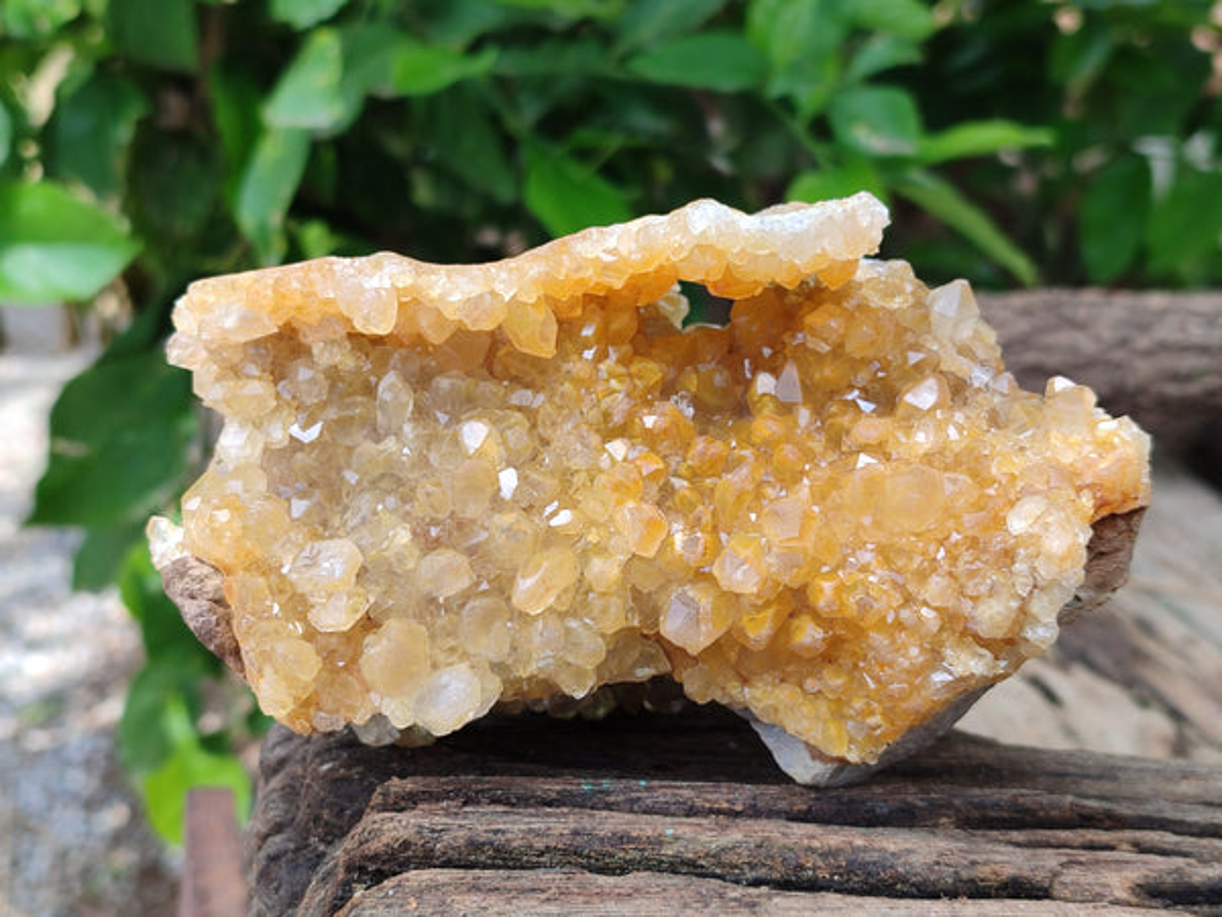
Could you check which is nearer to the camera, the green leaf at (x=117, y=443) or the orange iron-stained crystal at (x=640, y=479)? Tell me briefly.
The orange iron-stained crystal is nearer.
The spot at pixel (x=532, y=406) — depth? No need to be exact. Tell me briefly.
The depth is 247 mm.
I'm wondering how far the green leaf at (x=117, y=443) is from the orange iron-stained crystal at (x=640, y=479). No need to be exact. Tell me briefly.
approx 157 mm
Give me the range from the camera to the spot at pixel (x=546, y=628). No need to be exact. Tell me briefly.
Estimated at 237 mm.
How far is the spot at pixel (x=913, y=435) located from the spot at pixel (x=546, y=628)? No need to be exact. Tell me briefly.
My estimate is 60 mm.
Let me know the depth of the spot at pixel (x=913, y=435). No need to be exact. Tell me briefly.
That's 242 mm.
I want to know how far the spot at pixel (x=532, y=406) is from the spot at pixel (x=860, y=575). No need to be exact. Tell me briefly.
The distance is about 54 mm.
